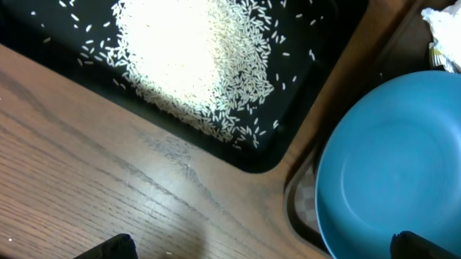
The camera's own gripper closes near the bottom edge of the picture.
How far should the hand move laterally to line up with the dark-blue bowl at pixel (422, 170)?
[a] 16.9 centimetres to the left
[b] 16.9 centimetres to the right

[b]

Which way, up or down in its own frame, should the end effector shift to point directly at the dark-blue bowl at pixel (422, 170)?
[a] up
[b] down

[b]

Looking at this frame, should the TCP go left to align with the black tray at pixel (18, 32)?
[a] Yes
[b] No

[a]

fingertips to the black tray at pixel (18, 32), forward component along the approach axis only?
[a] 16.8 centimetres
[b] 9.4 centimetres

[a]

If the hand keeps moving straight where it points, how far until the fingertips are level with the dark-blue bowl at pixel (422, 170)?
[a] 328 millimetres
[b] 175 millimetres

[b]

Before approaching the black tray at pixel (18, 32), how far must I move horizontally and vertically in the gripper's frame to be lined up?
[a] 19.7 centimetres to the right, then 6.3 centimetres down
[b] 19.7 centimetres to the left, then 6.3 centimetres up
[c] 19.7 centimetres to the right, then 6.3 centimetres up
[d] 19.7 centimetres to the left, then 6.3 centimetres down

[b]

